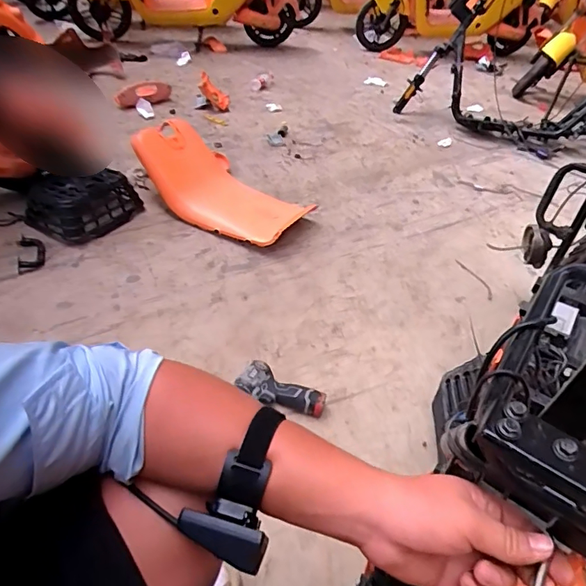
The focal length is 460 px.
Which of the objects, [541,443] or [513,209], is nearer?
[541,443]

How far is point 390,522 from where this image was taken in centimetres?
33.2

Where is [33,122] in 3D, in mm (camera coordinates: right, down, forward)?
(-832, -545, 1457)

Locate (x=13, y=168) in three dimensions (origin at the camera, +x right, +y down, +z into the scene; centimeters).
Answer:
(-86.5, -38.5, 141.0)

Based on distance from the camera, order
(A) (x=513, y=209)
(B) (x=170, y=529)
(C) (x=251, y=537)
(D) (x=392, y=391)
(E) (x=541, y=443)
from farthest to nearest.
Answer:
1. (A) (x=513, y=209)
2. (D) (x=392, y=391)
3. (B) (x=170, y=529)
4. (C) (x=251, y=537)
5. (E) (x=541, y=443)

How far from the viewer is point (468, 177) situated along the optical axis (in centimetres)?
222.7

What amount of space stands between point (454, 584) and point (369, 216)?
5.185 ft

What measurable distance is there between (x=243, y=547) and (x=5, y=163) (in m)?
1.470

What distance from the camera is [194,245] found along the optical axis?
1544 mm

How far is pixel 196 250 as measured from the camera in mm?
1524

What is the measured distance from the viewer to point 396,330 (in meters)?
1.344

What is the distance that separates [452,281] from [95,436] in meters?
1.408

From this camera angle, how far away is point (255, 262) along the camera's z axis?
1516 mm

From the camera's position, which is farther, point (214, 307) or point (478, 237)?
point (478, 237)

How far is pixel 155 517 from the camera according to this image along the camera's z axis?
38.5 centimetres

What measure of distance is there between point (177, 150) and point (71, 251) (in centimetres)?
50.4

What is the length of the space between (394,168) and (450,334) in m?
1.233

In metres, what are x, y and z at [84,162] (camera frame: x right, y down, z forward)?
(-0.773, -0.484, 1.689)

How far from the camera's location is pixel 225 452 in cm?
35.8

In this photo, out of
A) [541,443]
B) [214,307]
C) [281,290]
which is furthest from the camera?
[281,290]

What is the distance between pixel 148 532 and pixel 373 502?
19.0 cm

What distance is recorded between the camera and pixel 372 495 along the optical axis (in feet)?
1.128
